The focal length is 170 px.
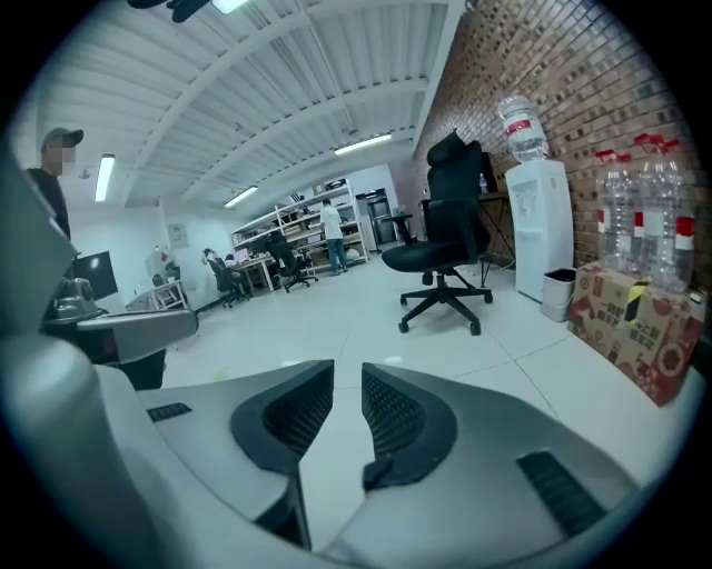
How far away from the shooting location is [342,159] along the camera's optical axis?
372.1cm

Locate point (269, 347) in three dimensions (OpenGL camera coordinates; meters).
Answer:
(-0.630, -0.523, -1.134)

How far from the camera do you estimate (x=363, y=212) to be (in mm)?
4904

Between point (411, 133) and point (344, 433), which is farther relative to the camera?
point (411, 133)

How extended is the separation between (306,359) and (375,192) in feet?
16.31

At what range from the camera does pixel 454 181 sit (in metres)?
0.85

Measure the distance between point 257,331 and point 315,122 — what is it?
3453 millimetres

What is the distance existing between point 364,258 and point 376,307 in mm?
2589

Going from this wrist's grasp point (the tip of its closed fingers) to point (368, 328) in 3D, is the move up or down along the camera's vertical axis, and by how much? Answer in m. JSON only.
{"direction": "down", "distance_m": 0.292}

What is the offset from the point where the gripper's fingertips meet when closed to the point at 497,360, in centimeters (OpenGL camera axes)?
(60.6, -29.3, -42.4)

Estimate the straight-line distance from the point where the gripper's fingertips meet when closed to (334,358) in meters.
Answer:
0.87

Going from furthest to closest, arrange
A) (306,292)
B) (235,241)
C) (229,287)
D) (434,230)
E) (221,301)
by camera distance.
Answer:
1. (235,241)
2. (221,301)
3. (229,287)
4. (306,292)
5. (434,230)

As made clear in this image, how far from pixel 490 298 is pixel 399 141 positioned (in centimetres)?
432.7

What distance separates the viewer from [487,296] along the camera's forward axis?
94.8 centimetres

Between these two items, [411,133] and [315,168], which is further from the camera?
[315,168]

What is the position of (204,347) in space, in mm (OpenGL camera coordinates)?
(-1527, -712, -1307)

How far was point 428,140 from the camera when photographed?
2450 millimetres

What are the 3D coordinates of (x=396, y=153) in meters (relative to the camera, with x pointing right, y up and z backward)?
(1.072, 3.105, -3.588)

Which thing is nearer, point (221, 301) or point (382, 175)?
point (221, 301)

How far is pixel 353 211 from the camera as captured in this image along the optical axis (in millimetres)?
3843

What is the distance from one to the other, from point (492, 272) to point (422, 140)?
3060 millimetres

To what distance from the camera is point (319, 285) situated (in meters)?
2.85

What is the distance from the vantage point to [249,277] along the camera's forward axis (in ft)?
13.53

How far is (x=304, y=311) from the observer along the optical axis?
1.73m

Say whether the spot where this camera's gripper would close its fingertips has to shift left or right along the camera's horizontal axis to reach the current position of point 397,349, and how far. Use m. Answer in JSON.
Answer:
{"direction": "right", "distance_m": 0.235}

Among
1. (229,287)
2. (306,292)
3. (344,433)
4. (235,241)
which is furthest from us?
(235,241)

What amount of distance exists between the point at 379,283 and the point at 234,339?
67.98 inches
